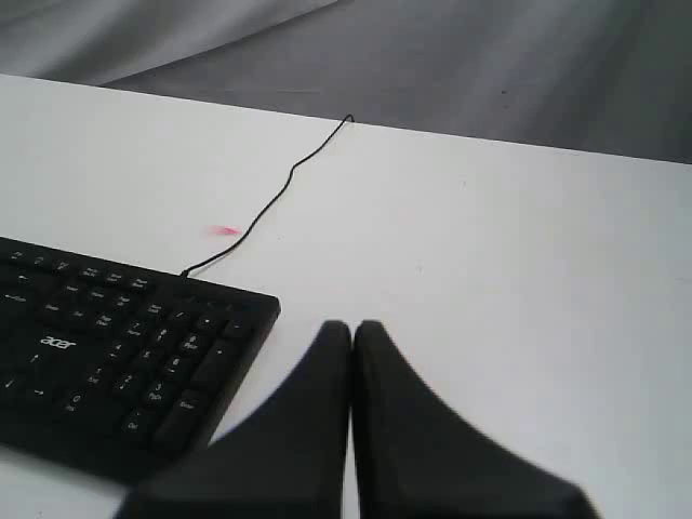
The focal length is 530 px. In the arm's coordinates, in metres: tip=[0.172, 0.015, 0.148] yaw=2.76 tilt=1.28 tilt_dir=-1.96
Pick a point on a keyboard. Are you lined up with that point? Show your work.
Keyboard: pixel (120, 346)
Where the gripper would land if lowered straight down: below the image
Gap right in the image ≈ -0.130 m
Gap up in the image ≈ 0.144 m
Image right, in the arm's axes = (cos(yaw), sin(yaw)) = (cos(2.76), sin(2.76)) = (-0.928, 0.372)
Image up, in the arm's axes = (-sin(yaw), cos(yaw)) = (-0.372, -0.928)
Move = gap right * image right + gap up * image up = -0.130 * (-0.928, 0.372) + 0.144 * (-0.372, -0.928) = (0.067, -0.182) m
Target = tip + move = (0.172, 0.015) + (0.067, -0.182) = (0.239, -0.167) m
Length of the move = sqrt(0.067^2 + (-0.182)^2) = 0.194 m
Lined up (within 0.02 m)? 0.194 >= 0.02, so no
